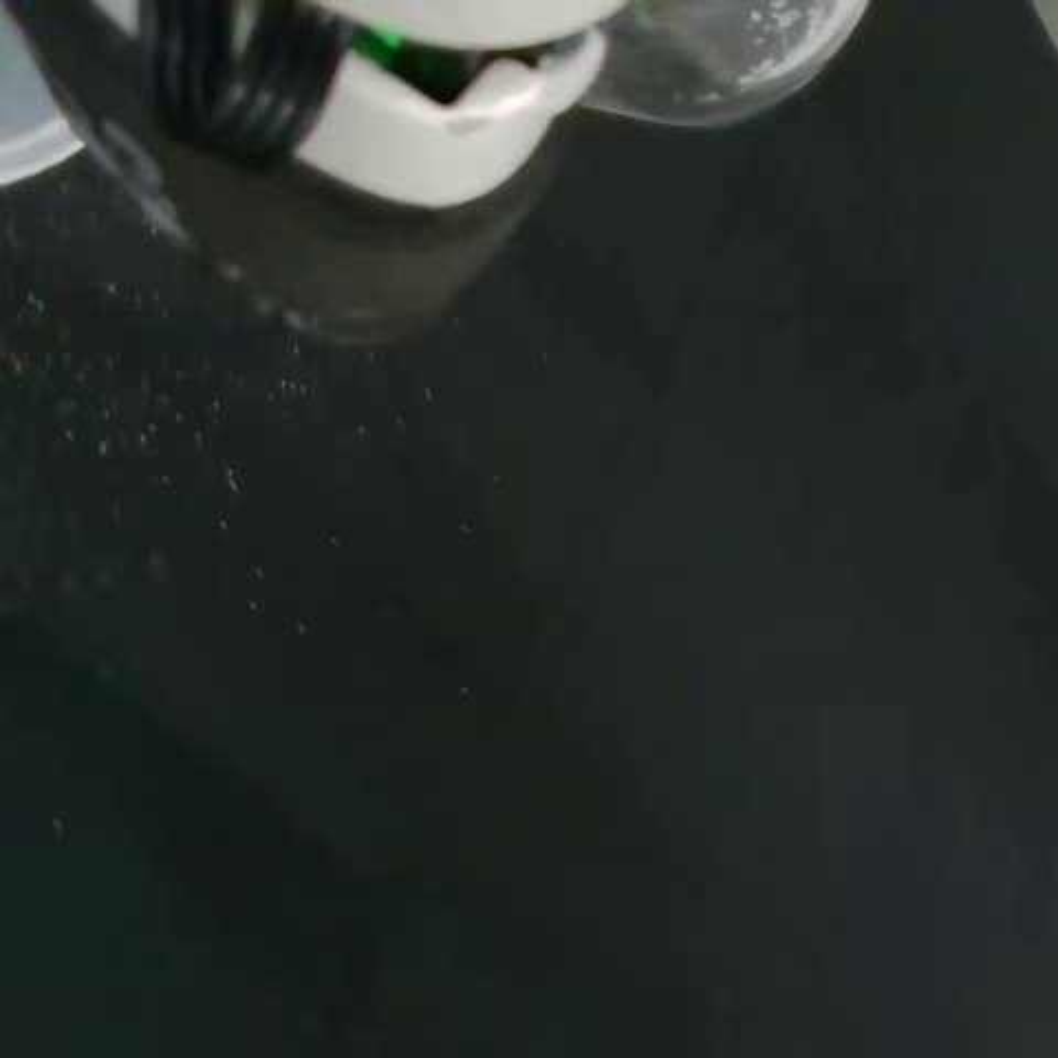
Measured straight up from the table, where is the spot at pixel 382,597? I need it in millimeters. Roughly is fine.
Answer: Approximately 0 millimetres
